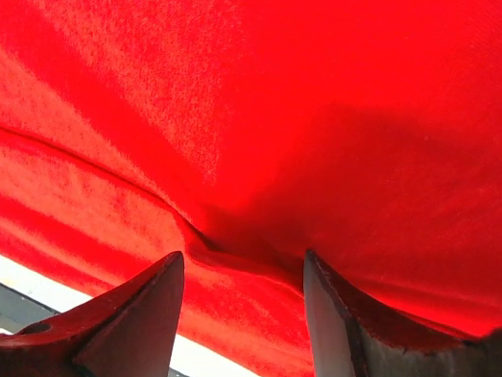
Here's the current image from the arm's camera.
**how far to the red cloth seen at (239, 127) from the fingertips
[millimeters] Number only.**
57

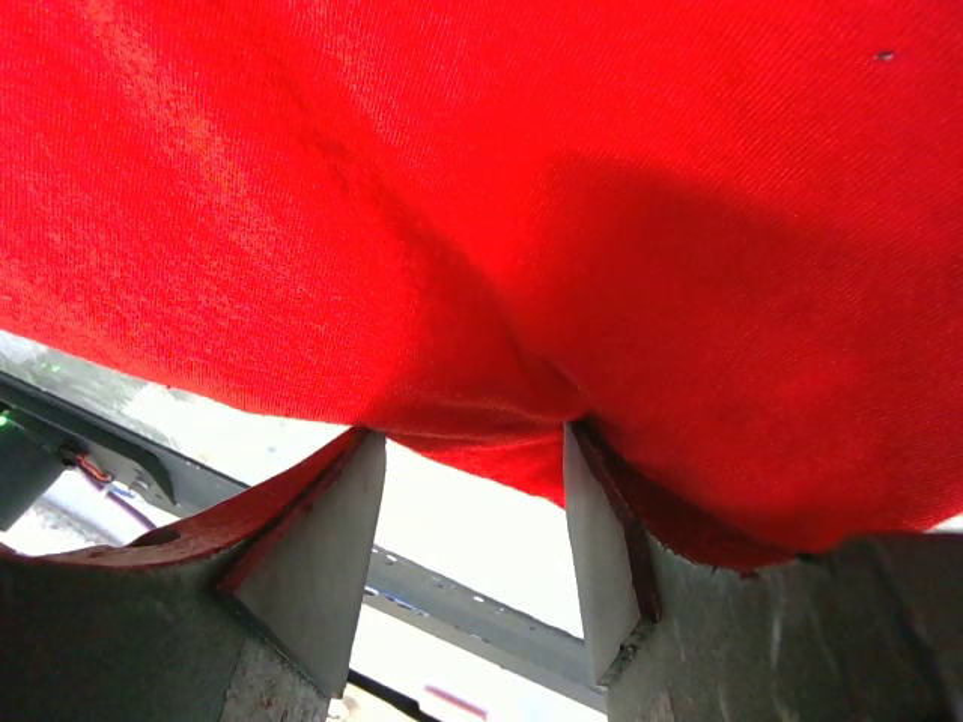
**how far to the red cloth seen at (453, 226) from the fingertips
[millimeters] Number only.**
60

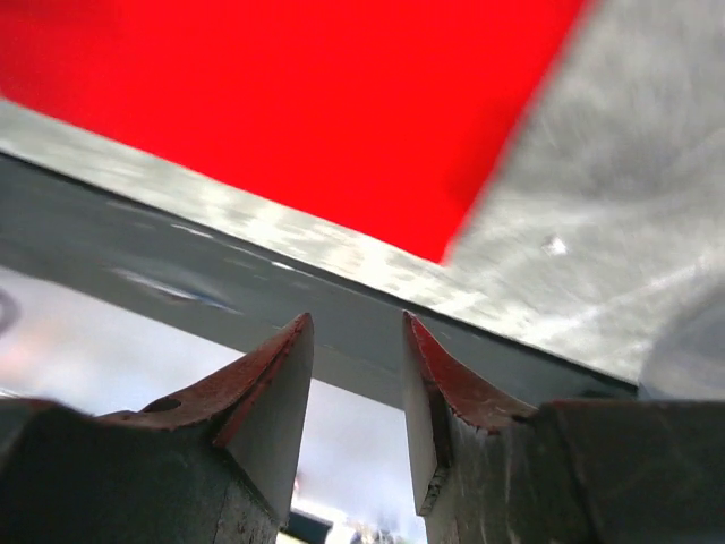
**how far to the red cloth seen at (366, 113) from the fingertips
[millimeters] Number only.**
87

